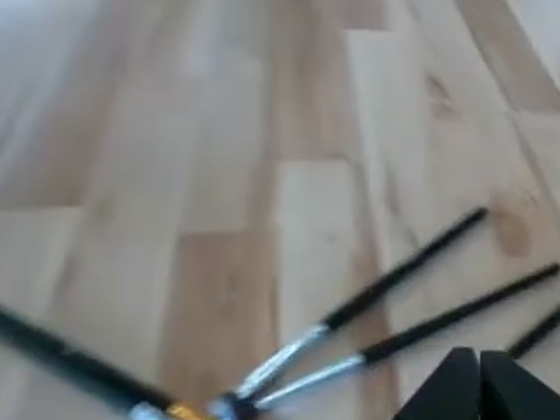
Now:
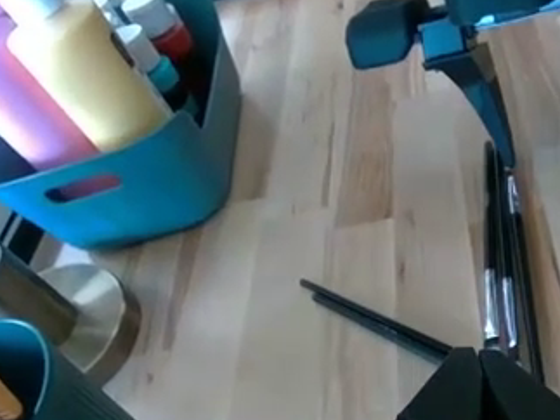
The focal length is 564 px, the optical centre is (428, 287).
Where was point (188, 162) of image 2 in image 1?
out of view
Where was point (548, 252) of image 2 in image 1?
[271, 280]
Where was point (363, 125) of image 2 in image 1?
[76, 89]
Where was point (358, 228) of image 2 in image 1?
[21, 212]
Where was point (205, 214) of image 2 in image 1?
out of view
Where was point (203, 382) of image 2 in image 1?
out of view
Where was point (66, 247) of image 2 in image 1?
out of view
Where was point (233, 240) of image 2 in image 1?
out of view
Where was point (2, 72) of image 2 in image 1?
out of view
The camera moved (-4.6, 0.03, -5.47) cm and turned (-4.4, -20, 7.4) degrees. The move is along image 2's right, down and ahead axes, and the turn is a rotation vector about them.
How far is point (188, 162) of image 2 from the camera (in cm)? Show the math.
Same point in image 1: out of view, so can't triangulate
Depth ≈ 34.4 cm
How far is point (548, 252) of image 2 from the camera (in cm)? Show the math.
Same point in image 1: (271, 280)
Lens distortion: small
Corrected for the turn = (271, 280) rotated by (4.4, 20, -7.4) degrees = (469, 244)
Disparity in x = 469 − 548 = -79 px
Pixels from centre = 469 − 428 = 41 px
Depth = (focal length × move right − pixels from centre × move ahead) ÷ disparity = (564 × (-4.6) − 41 × (-5.47)) ÷ (-79) = (-2594.4 − (-224.27)) ÷ (-79) = -2370.13 ÷ (-79) = 30.0 cm
